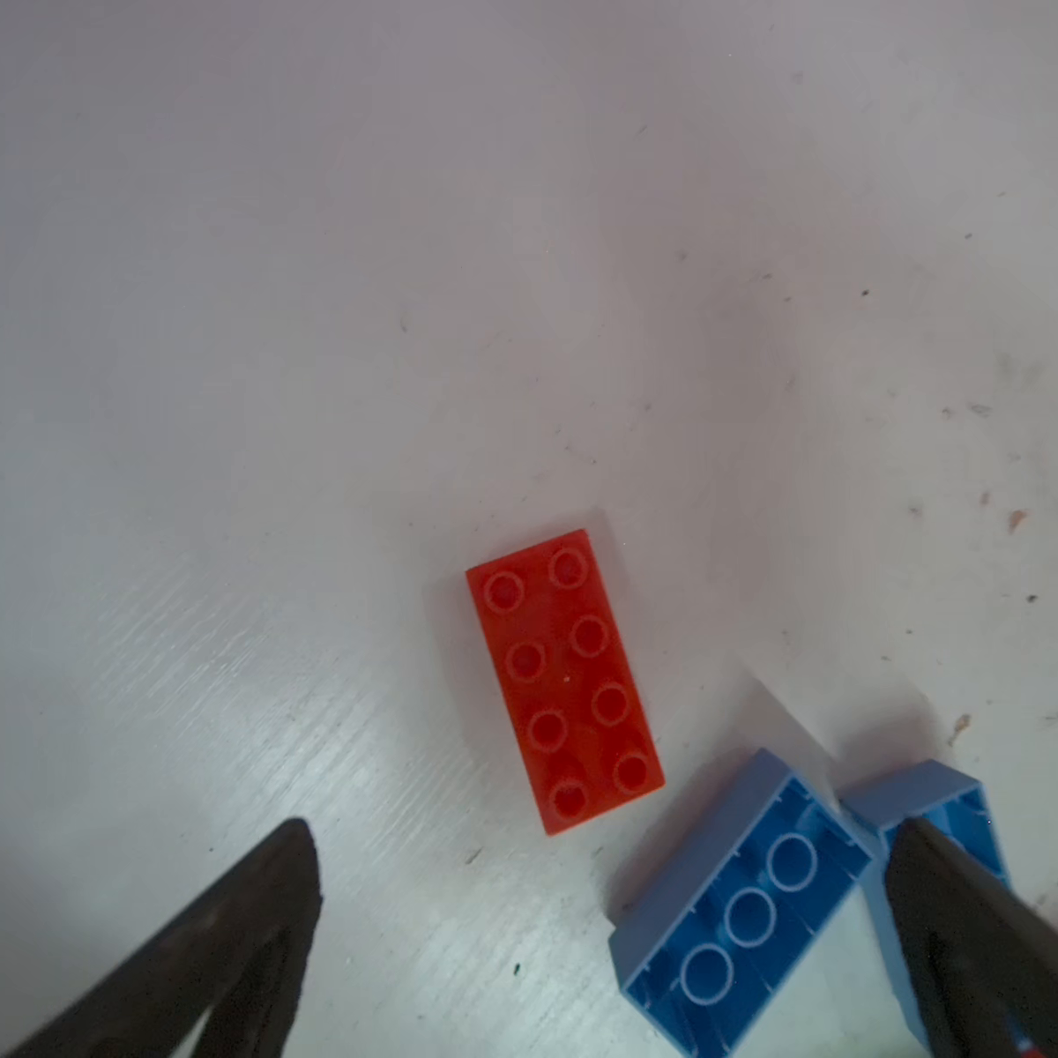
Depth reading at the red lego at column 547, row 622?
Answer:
5.9 inches
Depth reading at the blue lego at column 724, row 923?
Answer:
5.8 inches
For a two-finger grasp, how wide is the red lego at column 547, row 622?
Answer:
1.2 inches
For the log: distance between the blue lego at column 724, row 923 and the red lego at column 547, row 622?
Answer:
3.2 inches
